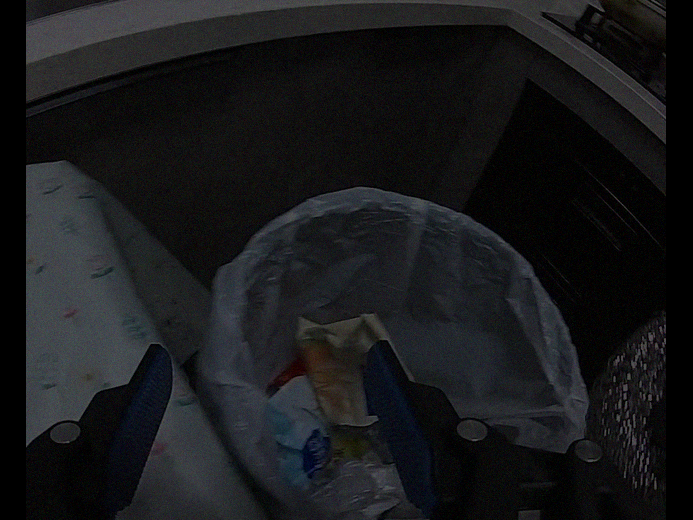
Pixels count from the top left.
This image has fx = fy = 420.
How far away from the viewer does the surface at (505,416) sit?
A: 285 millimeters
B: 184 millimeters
A
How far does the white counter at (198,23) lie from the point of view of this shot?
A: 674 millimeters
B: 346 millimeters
B
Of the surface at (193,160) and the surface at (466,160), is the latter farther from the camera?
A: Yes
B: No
A
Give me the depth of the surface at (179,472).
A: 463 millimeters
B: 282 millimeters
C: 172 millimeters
C
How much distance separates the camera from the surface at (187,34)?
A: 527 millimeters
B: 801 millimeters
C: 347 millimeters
C
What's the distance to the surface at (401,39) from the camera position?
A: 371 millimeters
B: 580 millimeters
B
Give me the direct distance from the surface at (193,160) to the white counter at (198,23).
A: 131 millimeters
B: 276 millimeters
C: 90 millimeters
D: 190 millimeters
D
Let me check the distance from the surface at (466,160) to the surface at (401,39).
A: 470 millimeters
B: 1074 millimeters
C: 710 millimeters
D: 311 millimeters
A
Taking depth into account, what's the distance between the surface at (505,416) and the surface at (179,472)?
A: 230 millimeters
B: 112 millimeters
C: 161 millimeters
A
